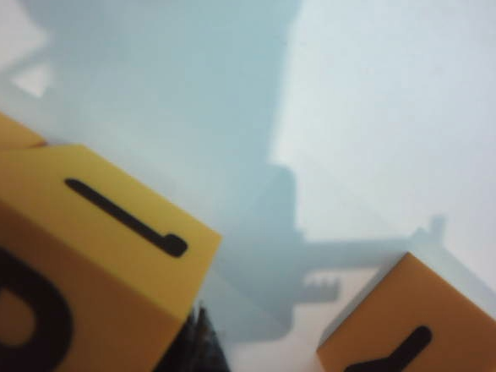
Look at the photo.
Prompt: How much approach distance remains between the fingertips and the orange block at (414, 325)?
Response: 0.5 inches

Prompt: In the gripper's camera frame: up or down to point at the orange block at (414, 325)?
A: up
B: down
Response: B

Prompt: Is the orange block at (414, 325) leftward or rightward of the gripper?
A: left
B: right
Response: B

